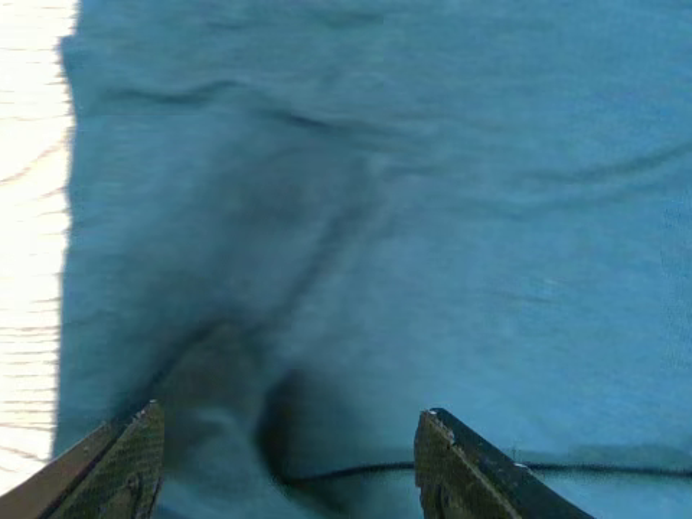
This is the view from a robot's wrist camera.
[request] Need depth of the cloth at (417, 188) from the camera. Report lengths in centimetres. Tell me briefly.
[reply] 18.6 cm or so.
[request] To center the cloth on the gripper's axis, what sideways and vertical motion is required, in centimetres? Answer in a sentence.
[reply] Move 5.0 cm right and 1.6 cm up.
